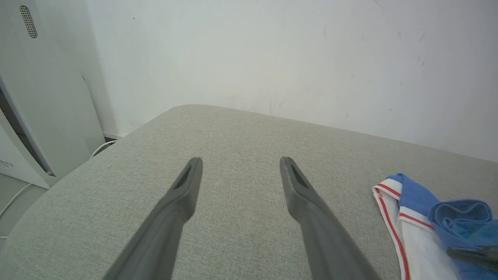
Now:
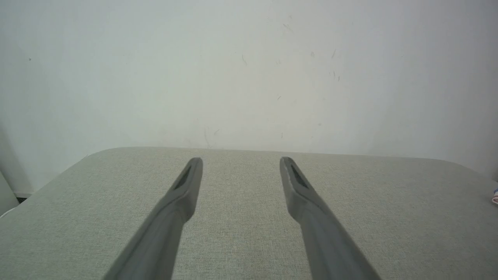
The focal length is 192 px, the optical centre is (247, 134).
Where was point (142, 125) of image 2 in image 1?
[216, 88]
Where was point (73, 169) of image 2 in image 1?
[167, 114]
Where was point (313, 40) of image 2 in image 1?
[401, 19]
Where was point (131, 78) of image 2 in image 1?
[215, 44]
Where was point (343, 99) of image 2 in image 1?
[421, 87]
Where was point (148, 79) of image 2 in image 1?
[230, 45]
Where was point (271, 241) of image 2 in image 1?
[346, 192]
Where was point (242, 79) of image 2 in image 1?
[318, 53]
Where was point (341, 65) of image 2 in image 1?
[427, 50]
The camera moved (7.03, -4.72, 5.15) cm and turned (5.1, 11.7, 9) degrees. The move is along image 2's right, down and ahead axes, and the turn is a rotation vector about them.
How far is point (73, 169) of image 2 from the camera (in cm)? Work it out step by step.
Match in image 1: (167, 114)
Lens distortion: too large to triangulate
Depth ≈ 41.9 cm
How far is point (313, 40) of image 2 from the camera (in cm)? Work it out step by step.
Match in image 1: (401, 19)
Lens distortion: too large to triangulate
Depth ≈ 54.1 cm
